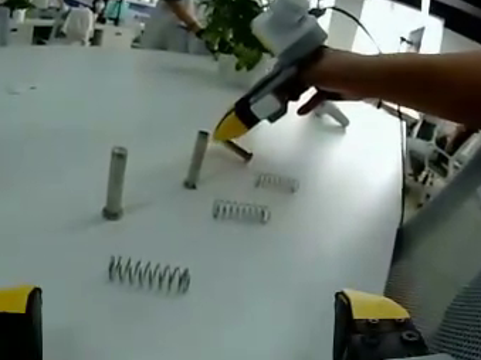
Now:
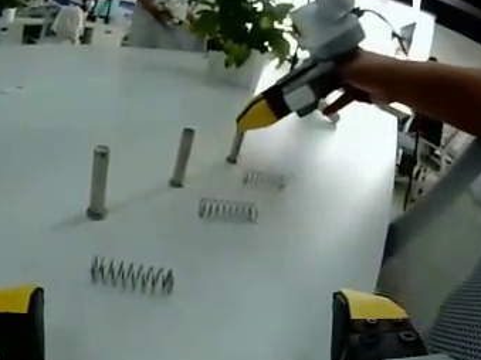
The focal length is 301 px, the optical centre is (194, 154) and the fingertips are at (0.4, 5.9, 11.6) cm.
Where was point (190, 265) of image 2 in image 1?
[204, 265]
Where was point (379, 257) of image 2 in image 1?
[387, 261]
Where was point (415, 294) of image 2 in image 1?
[421, 297]
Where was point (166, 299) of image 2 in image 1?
[180, 298]
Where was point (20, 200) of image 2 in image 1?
[34, 200]
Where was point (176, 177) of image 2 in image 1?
[190, 179]
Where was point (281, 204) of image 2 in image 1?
[292, 207]
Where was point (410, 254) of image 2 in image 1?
[418, 258]
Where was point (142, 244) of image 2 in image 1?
[158, 244]
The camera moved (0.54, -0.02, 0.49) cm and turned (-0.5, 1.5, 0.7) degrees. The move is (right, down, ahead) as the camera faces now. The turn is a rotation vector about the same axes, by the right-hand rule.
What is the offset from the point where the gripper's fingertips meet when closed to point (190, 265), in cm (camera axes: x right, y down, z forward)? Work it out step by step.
Same point in image 1: (204, 265)
Lens distortion: small
Corrected for the turn = (204, 265) rotated by (0.5, -1.5, -0.7) degrees = (197, 262)
Parallax in x = 197 - 190 = 7 px, too small to triangulate
Depth ≈ 20.2 cm
Right of the camera ≈ -0.3 cm
Down from the camera ≈ 7.8 cm
Offset = (right, down, depth) - fingertips = (-0.3, 7.8, 20.2) - (0.4, 5.9, 11.6) = (-0.7, 1.9, 8.6) cm
Would the fingertips close on that exact spot? no
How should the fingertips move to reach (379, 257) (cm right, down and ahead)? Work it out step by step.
Same point in image 1: (387, 261)
Lens distortion: too large to triangulate
Depth ≈ 24.8 cm
Right of the camera ≈ 18.6 cm
Down from the camera ≈ 10.3 cm
Offset = (right, down, depth) - fingertips = (18.6, 10.3, 24.8) - (0.4, 5.9, 11.6) = (18.2, 4.4, 13.2) cm
Would the fingertips close on that exact spot? no
